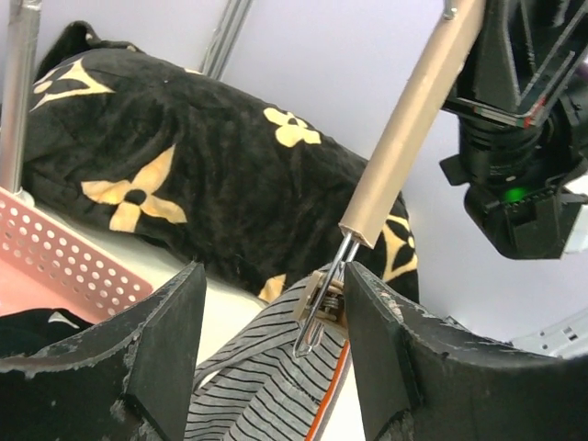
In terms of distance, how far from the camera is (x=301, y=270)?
558mm

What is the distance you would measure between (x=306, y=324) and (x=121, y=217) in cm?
39.7

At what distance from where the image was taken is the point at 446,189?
766 mm

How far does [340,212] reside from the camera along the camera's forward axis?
1.853 ft

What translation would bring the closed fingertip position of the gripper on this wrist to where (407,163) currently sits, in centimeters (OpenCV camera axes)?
(5.1, -4.1, 0.6)

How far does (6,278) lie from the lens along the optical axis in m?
0.401

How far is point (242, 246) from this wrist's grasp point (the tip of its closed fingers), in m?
0.395

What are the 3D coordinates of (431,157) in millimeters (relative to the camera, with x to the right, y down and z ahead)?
(260, -120, 764)

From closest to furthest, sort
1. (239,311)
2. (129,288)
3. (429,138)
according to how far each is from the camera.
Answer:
(129,288) → (239,311) → (429,138)

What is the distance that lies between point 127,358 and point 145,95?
0.483 meters

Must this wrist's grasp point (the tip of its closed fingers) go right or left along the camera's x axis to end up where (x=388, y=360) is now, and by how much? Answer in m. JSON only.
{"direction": "right", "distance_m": 0.028}

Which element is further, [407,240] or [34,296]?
[407,240]

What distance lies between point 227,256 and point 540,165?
0.374 metres

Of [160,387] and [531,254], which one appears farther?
[531,254]

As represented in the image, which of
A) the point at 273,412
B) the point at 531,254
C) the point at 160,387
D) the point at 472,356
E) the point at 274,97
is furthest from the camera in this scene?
the point at 274,97

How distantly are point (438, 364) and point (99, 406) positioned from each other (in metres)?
0.053

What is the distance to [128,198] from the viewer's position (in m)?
0.494

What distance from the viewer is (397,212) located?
0.601 meters

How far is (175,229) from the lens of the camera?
51.7cm

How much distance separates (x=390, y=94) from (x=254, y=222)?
420 millimetres

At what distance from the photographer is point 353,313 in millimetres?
129

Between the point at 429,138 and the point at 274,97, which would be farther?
the point at 274,97

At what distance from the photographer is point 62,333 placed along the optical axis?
0.364 m

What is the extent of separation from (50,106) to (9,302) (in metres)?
0.222

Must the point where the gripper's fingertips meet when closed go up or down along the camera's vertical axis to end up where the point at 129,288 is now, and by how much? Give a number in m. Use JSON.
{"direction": "down", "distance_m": 0.050}

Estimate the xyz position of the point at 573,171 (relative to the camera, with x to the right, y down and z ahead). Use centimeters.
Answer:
(21.2, -3.7, 30.6)

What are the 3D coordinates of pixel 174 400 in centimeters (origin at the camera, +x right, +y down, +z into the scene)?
(-3.1, 4.6, 10.1)
